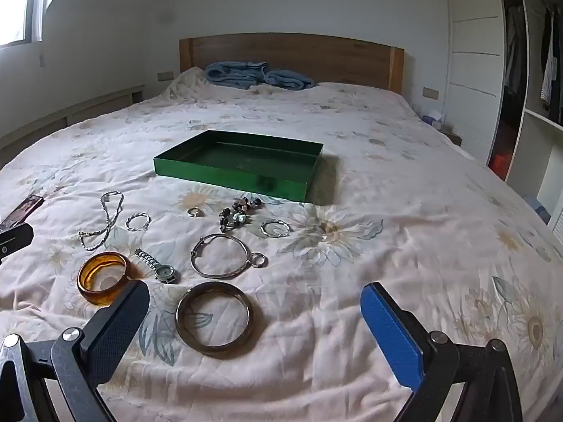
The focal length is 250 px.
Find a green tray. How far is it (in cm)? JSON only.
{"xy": [273, 166], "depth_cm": 50.4}
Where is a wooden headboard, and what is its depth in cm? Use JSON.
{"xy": [327, 58], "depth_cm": 161.6}
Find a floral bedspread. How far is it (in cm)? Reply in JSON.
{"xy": [403, 212], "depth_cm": 35.7}
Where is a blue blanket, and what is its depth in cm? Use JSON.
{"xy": [241, 74], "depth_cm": 152.0}
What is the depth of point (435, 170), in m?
0.52
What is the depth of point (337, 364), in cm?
17.8
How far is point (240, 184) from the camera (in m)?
0.41
